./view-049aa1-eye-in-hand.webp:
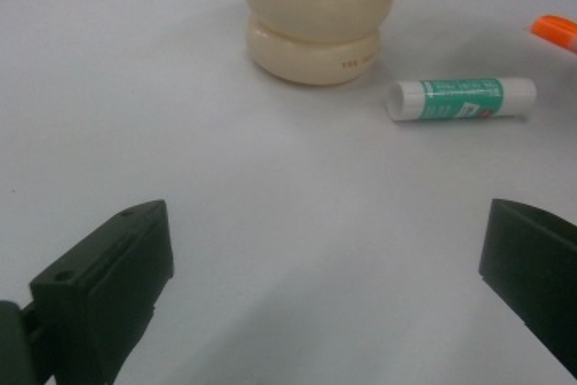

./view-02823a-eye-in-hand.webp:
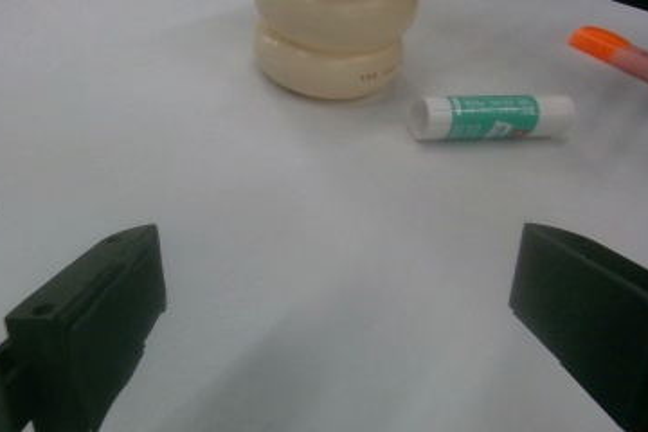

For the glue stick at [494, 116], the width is 2.4 cm.
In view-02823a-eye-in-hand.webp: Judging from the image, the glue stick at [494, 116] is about 9.8 cm long.
